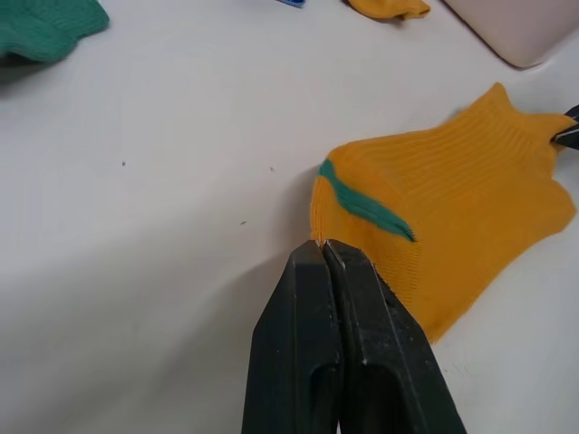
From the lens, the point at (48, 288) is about 9.1 centimetres away.
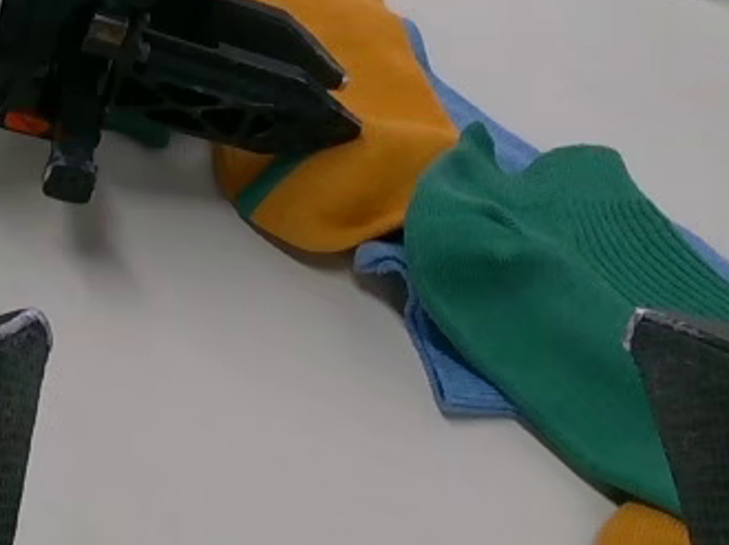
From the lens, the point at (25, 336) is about 8.9 centimetres away.
